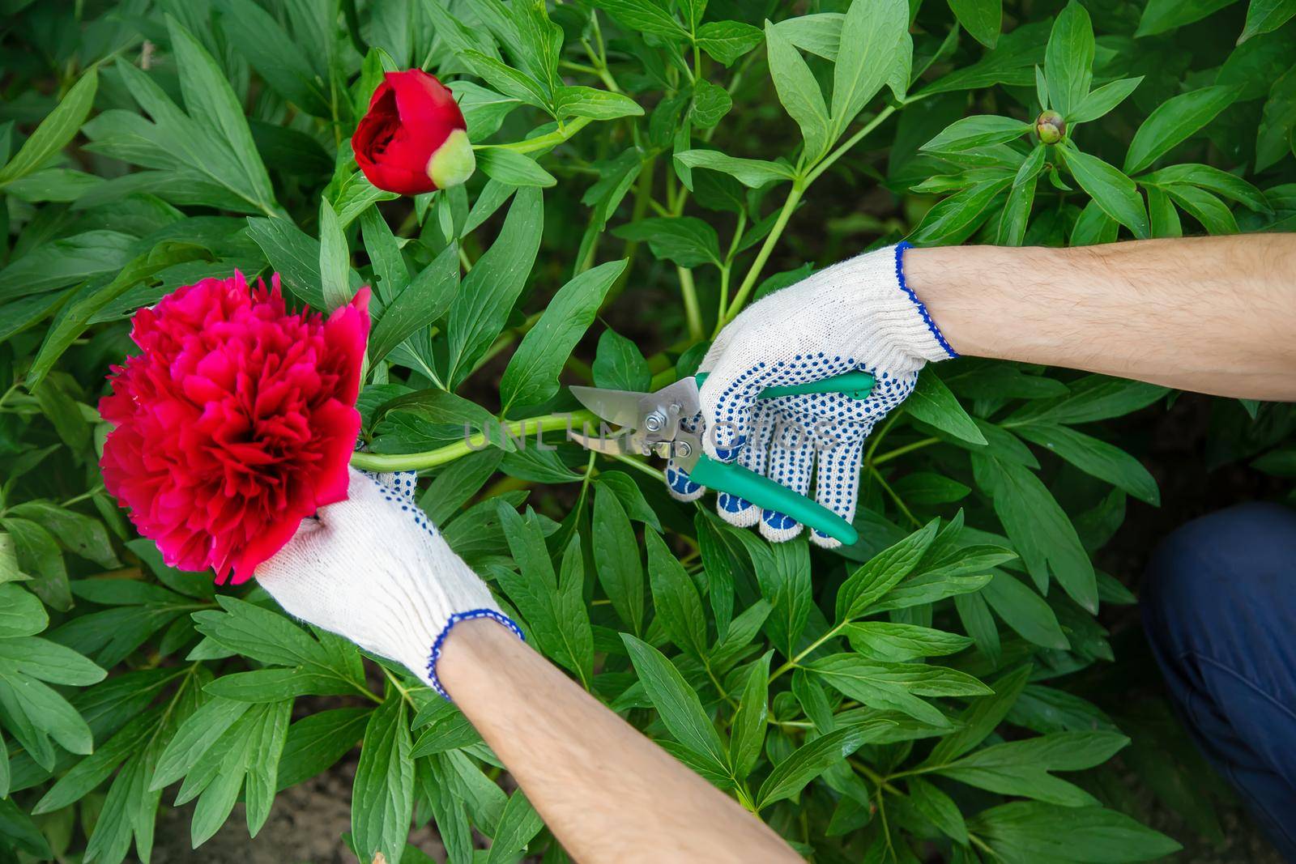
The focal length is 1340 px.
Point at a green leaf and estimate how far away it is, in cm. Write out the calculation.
Location: (494, 285)
Edge pixels: (447, 384), (538, 189)
Size in pixels = √((538 − 447)² + (384 − 189)²) = 215 px
Physical size ≈ 12.7 cm
Depth = focal length × physical size ÷ size in pixels = 1340 × 12.7 ÷ 215 = 79.2 cm
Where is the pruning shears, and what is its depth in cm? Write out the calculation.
Location: (687, 446)
Edge pixels: (573, 394), (859, 534)
Size in pixels = √((859 − 573)² + (534 − 394)²) = 318 px
Physical size ≈ 19.2 cm
Depth = focal length × physical size ÷ size in pixels = 1340 × 19.2 ÷ 318 = 80.9 cm
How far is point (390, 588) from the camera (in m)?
0.711
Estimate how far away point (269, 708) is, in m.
0.817
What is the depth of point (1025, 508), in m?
0.876
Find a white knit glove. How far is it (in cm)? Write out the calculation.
Location: (803, 355)
Edge pixels: (718, 511), (907, 244)
Size in pixels = √((907 − 718)² + (511 − 244)²) = 327 px
Physical size ≈ 19.7 cm
Depth = focal length × physical size ÷ size in pixels = 1340 × 19.7 ÷ 327 = 80.7 cm
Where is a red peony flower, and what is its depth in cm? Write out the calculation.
Location: (233, 421)
Edge pixels: (168, 563), (278, 276)
Size in pixels = √((278 − 168)² + (563 − 276)²) = 307 px
Physical size ≈ 14.6 cm
Depth = focal length × physical size ÷ size in pixels = 1340 × 14.6 ÷ 307 = 63.7 cm
